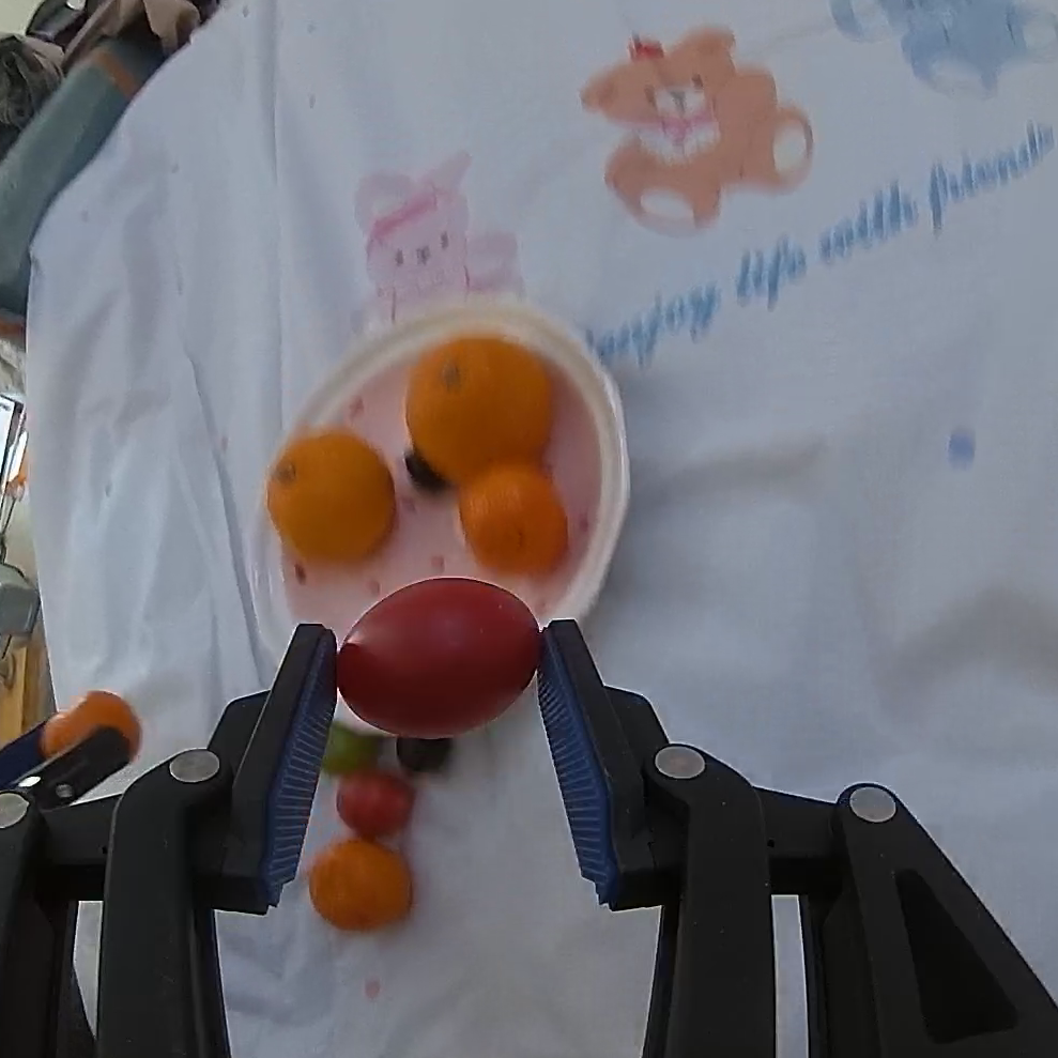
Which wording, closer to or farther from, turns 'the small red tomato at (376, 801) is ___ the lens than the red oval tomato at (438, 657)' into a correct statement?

farther from

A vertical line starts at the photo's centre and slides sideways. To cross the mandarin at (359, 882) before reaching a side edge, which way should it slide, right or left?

left

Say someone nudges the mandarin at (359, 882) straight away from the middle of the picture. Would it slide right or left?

left

